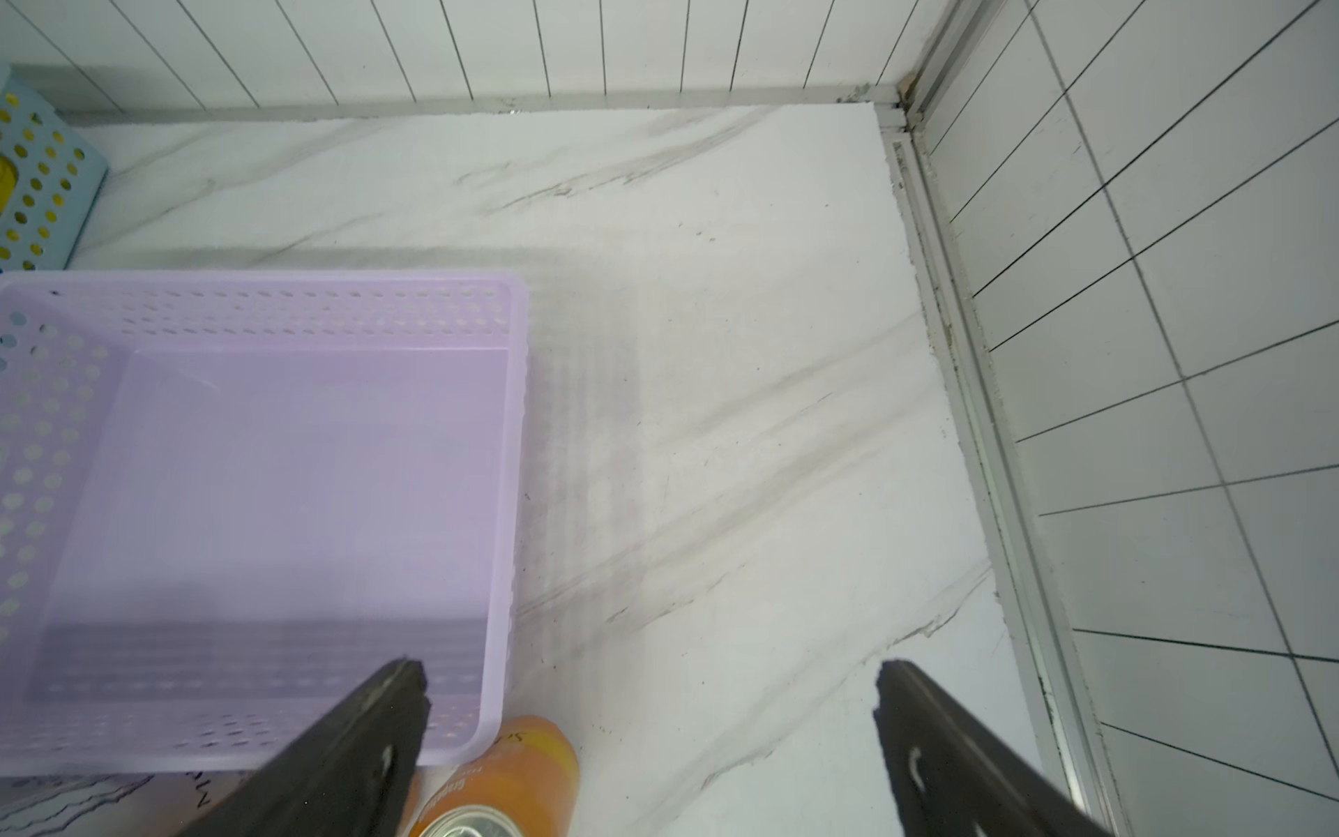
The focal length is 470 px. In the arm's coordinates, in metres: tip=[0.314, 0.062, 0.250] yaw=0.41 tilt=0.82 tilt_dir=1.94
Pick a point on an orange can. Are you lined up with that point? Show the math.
Orange can: pixel (509, 794)
Where the gripper would land if it went straight down: (638, 631)
Offset right in the image: about -0.056 m
Offset up in the image: about -0.056 m
Image right, in the arm's axes = (cos(yaw), sin(yaw)) = (cos(0.41), sin(0.41)) = (0.917, 0.399)
Image up, in the arm's axes = (-sin(yaw), cos(yaw)) = (-0.399, 0.917)
Move = offset right * image right + offset up * image up = -0.056 * (0.917, 0.399) + (-0.056) * (-0.399, 0.917) = (-0.029, -0.074) m
New position = tip + move = (0.314, 0.062) + (-0.029, -0.074) = (0.285, -0.012) m
Distance to move = sqrt((-0.029)^2 + (-0.074)^2) = 0.079 m
Lined up (within 0.02 m)? 0.079 >= 0.02, so no
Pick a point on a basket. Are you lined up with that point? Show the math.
Basket: pixel (262, 434)
Where the gripper would land if it went straight down: (638, 631)
Offset right in the image: about -0.278 m
Offset up in the image: about 0.123 m
Image right, in the arm's axes = (cos(yaw), sin(yaw)) = (cos(0.41), sin(0.41)) = (0.917, 0.399)
Image up, in the arm's axes = (-sin(yaw), cos(yaw)) = (-0.399, 0.917)
Move = offset right * image right + offset up * image up = -0.278 * (0.917, 0.399) + 0.123 * (-0.399, 0.917) = (-0.304, 0.002) m
New position = tip + move = (0.314, 0.062) + (-0.304, 0.002) = (0.010, 0.064) m
Distance to move = sqrt((-0.304)^2 + 0.002^2) = 0.304 m
Lined up (within 0.02 m)? 0.304 >= 0.02, so no
